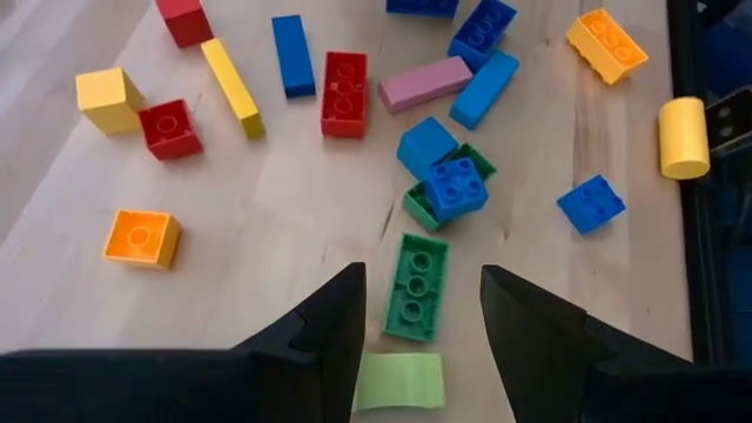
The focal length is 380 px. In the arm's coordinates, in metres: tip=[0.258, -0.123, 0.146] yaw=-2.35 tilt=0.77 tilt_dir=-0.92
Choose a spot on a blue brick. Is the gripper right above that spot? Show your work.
Blue brick: pixel (591, 205)
Going straight down, the gripper lands at: (365, 336)
Gap right in the image ≈ 0.160 m
Gap up in the image ≈ 0.090 m
Image right, in the arm's axes = (cos(yaw), sin(yaw)) = (cos(-2.35), sin(-2.35)) = (-0.703, -0.711)
Image up, in the arm's axes = (-sin(yaw), cos(yaw)) = (0.711, -0.703)
Move = gap right · image right + gap up · image up = 0.160 · (-0.703, -0.711) + 0.090 · (0.711, -0.703) = (-0.048, -0.177) m
New position = tip + move = (0.258, -0.123) + (-0.048, -0.177) = (0.210, -0.300) m
Distance to move = √((-0.048)² + (-0.177)²) = 0.183 m
Lined up (within 0.02 m)? 0.183 ≥ 0.02, so no
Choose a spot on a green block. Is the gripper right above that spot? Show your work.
Green block: pixel (411, 319)
Going straight down, the gripper lands at: (365, 336)
Gap right in the image ≈ 0.026 m
Gap up in the image ≈ 0.009 m
Image right, in the arm's axes = (cos(yaw), sin(yaw)) = (cos(-2.35), sin(-2.35)) = (-0.703, -0.711)
Image up, in the arm's axes = (-sin(yaw), cos(yaw)) = (0.711, -0.703)
Move = gap right · image right + gap up · image up = 0.026 · (-0.703, -0.711) + 0.009 · (0.711, -0.703) = (-0.012, -0.025) m
New position = tip + move = (0.258, -0.123) + (-0.012, -0.025) = (0.246, -0.148) m
Distance to move = √((-0.012)² + (-0.025)²) = 0.028 m
Lined up (within 0.02 m)? 0.028 ≥ 0.02, so no
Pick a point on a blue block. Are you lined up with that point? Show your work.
Blue block: pixel (482, 92)
Going straight down, the gripper lands at: (365, 336)
Gap right in the image ≈ 0.089 m
Gap up in the image ≈ 0.186 m
Image right, in the arm's axes = (cos(yaw), sin(yaw)) = (cos(-2.35), sin(-2.35)) = (-0.703, -0.711)
Image up, in the arm's axes = (-sin(yaw), cos(yaw)) = (0.711, -0.703)
Move = gap right · image right + gap up · image up = 0.089 · (-0.703, -0.711) + 0.186 · (0.711, -0.703) = (0.070, -0.194) m
New position = tip + move = (0.258, -0.123) + (0.070, -0.194) = (0.328, -0.317) m
Distance to move = √(0.070² + (-0.194)²) = 0.206 m
Lined up (within 0.02 m)? 0.206 ≥ 0.02, so no
